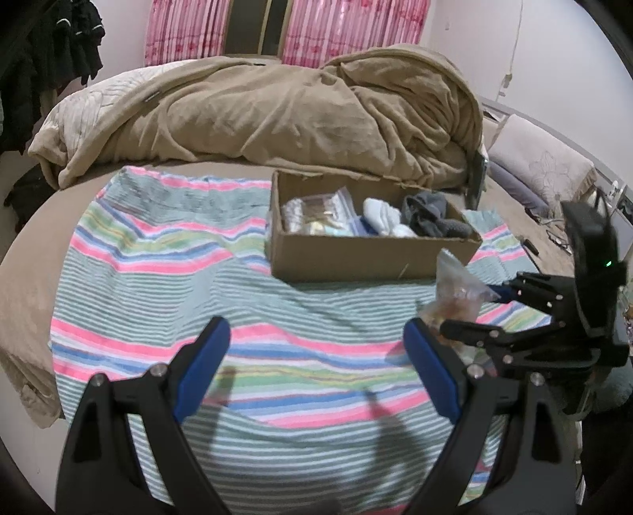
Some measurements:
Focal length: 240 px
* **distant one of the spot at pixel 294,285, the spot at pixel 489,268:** the spot at pixel 489,268
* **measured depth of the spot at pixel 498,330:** 13.1 cm
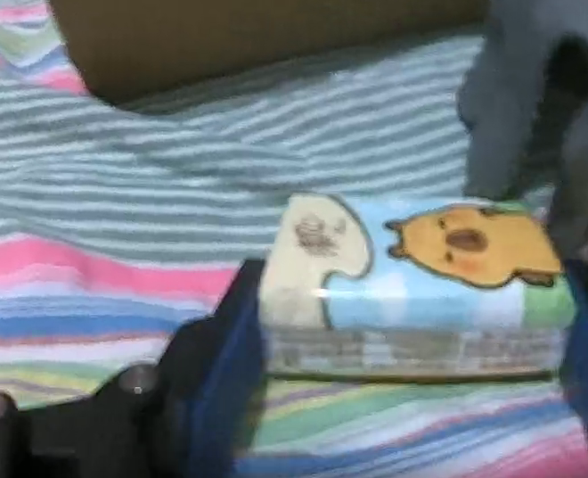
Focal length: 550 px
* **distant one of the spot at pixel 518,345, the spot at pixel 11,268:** the spot at pixel 11,268
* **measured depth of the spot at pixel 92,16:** 14.7 cm
